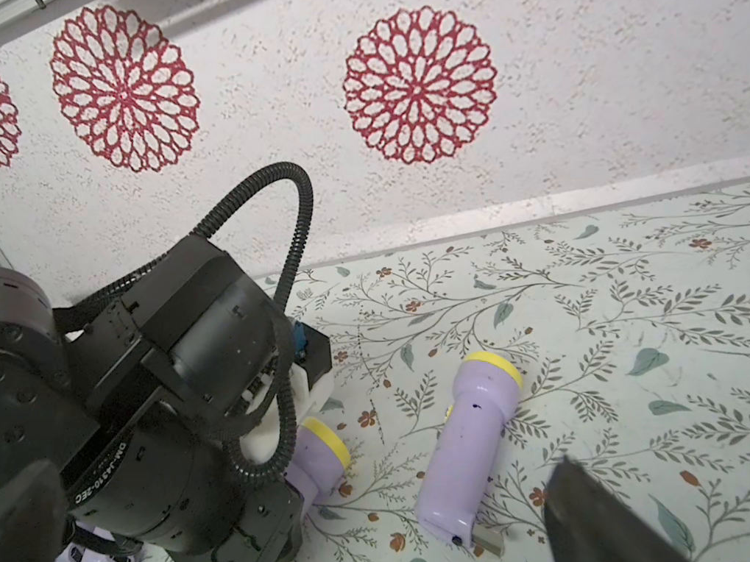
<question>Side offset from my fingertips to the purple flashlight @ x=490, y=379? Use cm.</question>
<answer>right by 13.2 centimeters</answer>
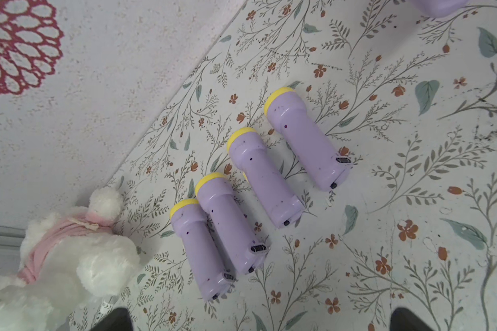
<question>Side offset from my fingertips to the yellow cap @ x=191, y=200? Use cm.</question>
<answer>left by 9.8 centimeters</answer>
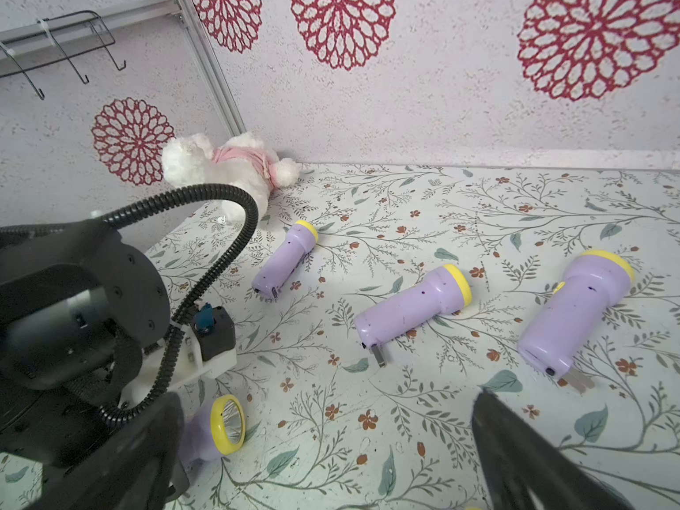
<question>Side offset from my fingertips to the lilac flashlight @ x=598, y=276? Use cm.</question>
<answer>right by 23.9 centimeters</answer>
